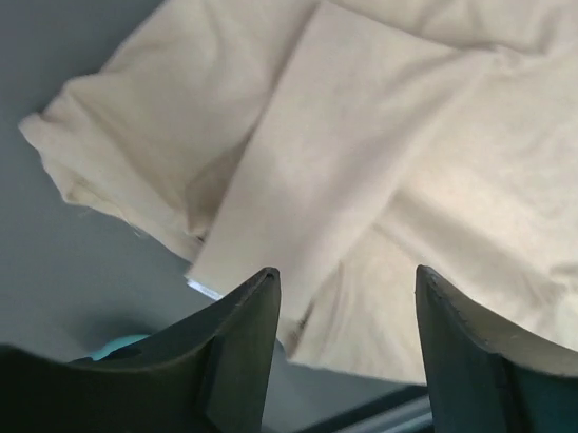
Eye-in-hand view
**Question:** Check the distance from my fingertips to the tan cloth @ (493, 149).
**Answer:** 150 mm

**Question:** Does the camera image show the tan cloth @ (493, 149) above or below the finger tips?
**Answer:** above

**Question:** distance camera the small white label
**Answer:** 270 mm

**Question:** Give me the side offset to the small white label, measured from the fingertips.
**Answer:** 100 mm to the left

